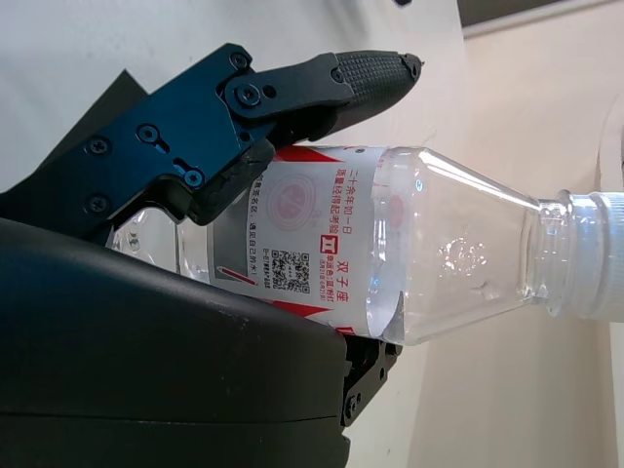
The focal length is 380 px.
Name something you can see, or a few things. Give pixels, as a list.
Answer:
- label [297, 249]

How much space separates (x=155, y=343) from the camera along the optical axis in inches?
2.20

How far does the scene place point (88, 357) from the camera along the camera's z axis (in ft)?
0.165

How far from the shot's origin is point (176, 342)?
58 mm

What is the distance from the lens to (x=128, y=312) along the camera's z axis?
5.4cm

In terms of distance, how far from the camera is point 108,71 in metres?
0.178

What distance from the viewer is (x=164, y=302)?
0.057 m

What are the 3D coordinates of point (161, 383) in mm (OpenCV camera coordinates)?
(-24, 22, 57)

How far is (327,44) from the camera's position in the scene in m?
0.340

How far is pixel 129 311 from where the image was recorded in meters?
0.054
